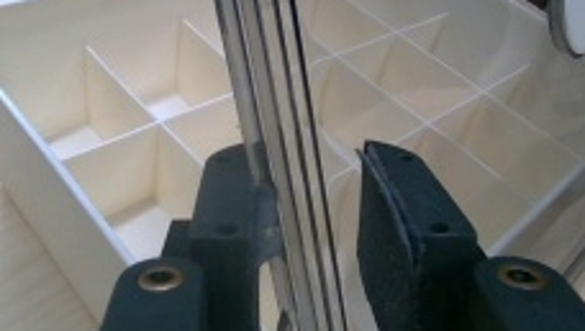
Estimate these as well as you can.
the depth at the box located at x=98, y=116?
272 mm

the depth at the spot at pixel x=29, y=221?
232 mm

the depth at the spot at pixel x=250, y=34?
77 mm

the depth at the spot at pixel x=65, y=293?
220 mm

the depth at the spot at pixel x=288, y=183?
85 mm

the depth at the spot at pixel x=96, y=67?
257 mm

